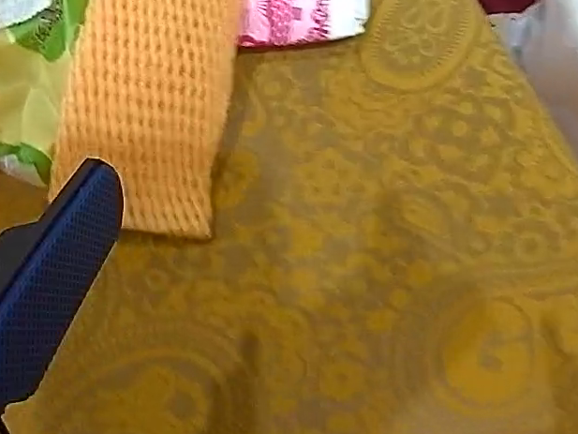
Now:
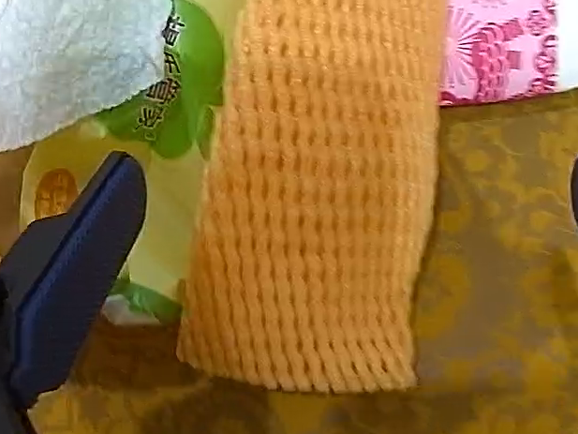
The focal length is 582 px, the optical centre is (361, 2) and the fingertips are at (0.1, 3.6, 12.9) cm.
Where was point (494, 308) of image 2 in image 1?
[273, 189]
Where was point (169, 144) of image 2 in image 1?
[52, 51]
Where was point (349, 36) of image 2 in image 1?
out of view
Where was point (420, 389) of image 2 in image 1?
[215, 241]
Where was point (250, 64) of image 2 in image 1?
out of view
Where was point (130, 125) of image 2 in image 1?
[29, 37]
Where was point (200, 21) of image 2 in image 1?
out of view
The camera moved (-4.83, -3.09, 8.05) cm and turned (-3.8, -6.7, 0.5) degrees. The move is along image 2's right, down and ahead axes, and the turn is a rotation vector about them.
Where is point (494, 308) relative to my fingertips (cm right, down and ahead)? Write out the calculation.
In image 1: (273, 189)
Lens distortion: too large to triangulate
Estimated depth ≈ 15.4 cm
Right of the camera ≈ 4.0 cm
Down from the camera ≈ 9.2 cm
From the fingertips = (right, down, depth) − fingertips = (4.0, 9.2, 15.4) − (0.1, 3.6, 12.9) = (3.9, 5.6, 2.5) cm
If I closed now, would that point be between the fingertips? no
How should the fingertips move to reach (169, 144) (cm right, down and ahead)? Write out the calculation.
In image 1: (52, 51)
Lens distortion: noticeable, but triangulation still works here
With the camera's turn undone = (52, 51) rotated by (3.8, 6.7, -0.5) degrees = (136, 13)
Disparity in y = 13 − 144 = -131 px
Pixels from centre = 13 − 2 = 11 px
Depth = (focal length × move down − pixels from centre × move ahead) / disparity = (582 × (-3.09) − 11 × 8.05) / (-131) = (-1798.38 − 88.55) / (-131) = -1886.93 / (-131) = 14.4 cm
Right of the camera ≈ -5.1 cm
Down from the camera ≈ 3.7 cm
From the fingertips = (right, down, depth) − fingertips = (-5.1, 3.7, 14.4) − (0.1, 3.6, 12.9) = (-5.2, 0.1, 1.5) cm
If I closed now, would that point be between the fingertips? no
